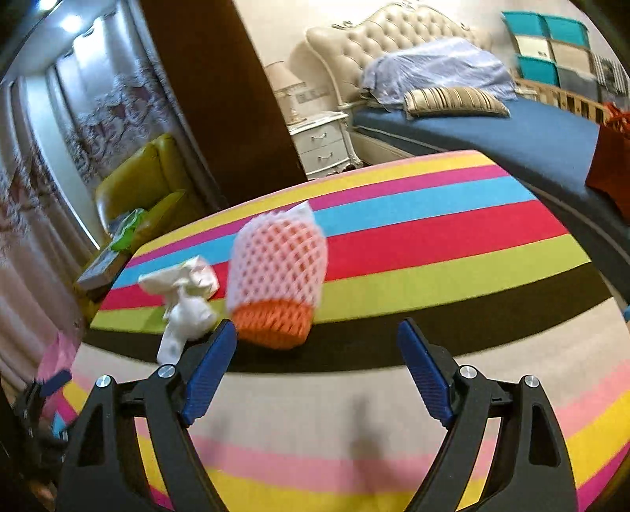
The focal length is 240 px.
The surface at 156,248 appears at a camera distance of 443 millimetres.
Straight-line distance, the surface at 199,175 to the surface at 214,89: 1183 millimetres.
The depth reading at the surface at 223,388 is 164 millimetres.
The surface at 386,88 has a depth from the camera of 1176 millimetres.
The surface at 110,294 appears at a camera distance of 388 millimetres.
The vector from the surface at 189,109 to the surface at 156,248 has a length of 422 millimetres.
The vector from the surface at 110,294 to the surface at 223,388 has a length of 447 millimetres.
